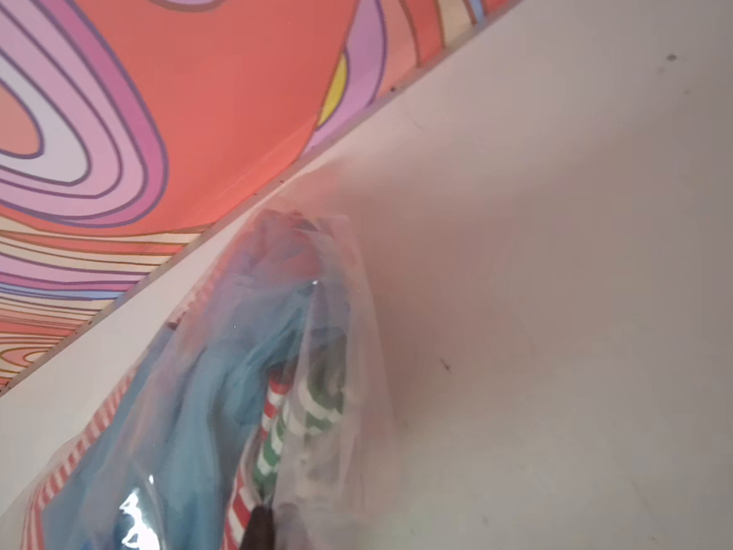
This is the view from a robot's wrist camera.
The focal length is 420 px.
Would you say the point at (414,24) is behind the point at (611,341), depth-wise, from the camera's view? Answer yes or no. yes
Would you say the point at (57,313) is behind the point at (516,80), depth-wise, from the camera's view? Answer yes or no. yes
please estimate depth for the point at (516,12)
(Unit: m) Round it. 0.32 metres
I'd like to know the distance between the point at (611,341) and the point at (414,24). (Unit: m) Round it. 0.24 metres
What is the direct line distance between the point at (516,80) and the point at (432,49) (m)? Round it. 0.08 metres
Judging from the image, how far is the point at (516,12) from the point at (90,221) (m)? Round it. 0.37 metres
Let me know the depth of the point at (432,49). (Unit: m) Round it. 0.34 metres
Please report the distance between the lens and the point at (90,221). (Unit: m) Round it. 0.35 metres
